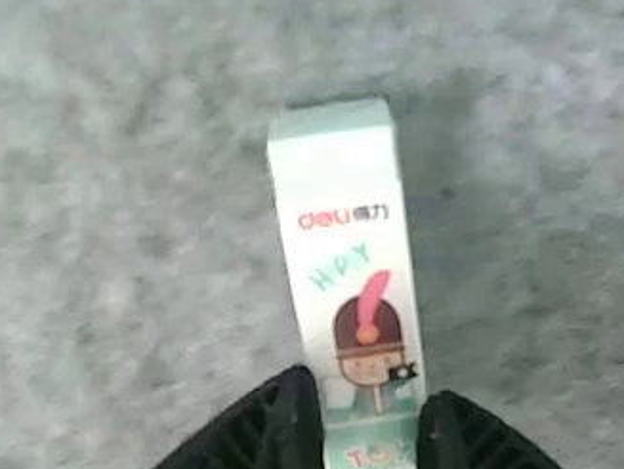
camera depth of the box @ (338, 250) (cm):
11.1
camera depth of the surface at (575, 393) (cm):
13.3
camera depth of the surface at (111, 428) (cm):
14.2
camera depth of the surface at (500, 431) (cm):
11.2
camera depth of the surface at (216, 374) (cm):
13.8
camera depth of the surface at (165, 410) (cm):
14.0
